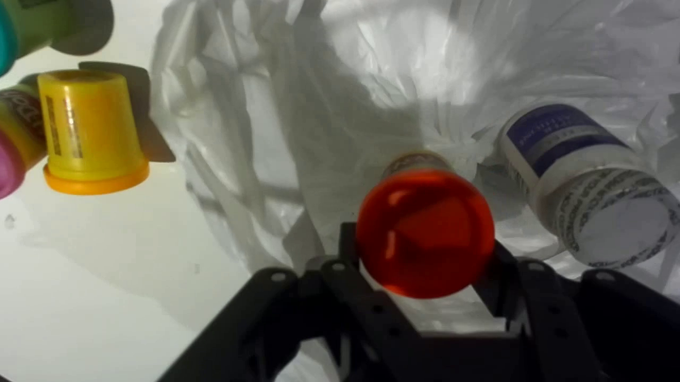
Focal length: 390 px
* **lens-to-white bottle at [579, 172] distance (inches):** 6.0
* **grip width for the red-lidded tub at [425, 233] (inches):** 2.0
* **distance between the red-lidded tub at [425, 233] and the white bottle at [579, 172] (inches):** 2.6
